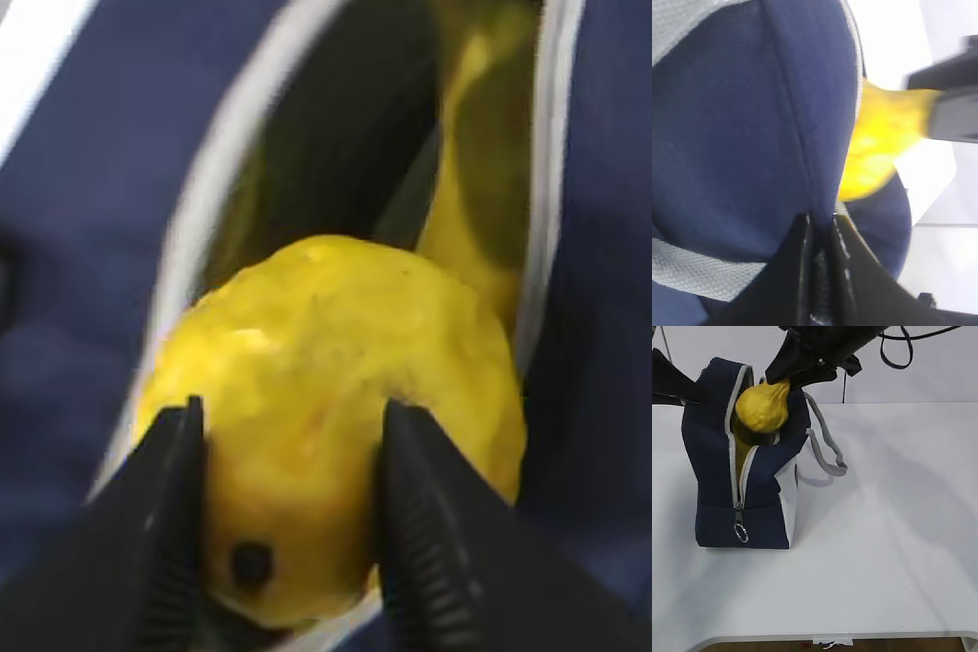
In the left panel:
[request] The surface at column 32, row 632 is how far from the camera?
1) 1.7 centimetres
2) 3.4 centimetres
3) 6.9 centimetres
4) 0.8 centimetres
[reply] 3
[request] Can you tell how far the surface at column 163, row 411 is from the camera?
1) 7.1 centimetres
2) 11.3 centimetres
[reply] 2
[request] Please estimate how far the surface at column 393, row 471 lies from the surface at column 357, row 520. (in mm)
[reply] 8 millimetres
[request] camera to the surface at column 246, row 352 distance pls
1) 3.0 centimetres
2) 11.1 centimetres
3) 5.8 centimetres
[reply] 2
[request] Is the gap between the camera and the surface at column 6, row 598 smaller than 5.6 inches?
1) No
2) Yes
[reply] 2
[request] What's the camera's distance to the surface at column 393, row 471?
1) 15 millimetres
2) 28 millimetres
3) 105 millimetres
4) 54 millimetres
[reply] 3
